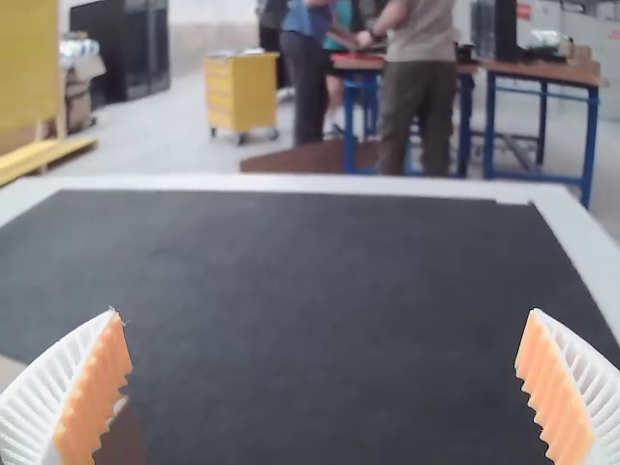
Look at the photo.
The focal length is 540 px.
Q: Where in the image can you see the yellow wheeled cart? If something is missing from the image, reply 'n/a'.
A: [241, 91]
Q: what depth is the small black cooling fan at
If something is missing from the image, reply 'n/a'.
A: n/a
Q: If I'm looking through this camera, how far away is the point at [465, 443]?
A: 0.38 m
Q: Would you say the point at [44, 89] or the point at [452, 274] is farther from the camera?
A: The point at [44, 89]
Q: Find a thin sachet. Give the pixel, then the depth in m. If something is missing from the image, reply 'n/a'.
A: n/a
